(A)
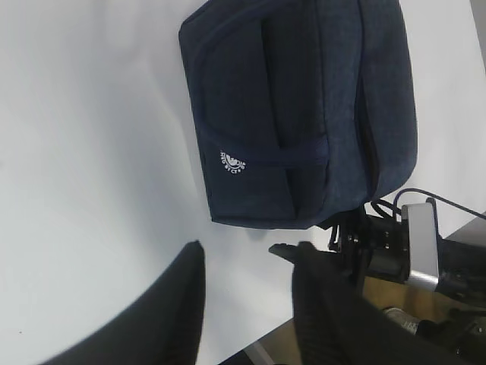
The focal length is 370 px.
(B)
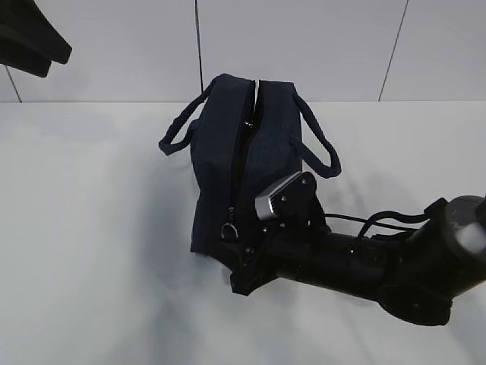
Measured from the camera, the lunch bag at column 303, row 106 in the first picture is 11.4 in away.
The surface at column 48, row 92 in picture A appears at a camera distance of 13.5 in.
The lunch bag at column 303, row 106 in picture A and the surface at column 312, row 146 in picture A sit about 1.3 in from each other.
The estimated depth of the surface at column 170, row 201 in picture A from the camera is 15.6 in.
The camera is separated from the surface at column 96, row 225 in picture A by 14.1 in.
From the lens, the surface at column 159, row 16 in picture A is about 15.7 in away.
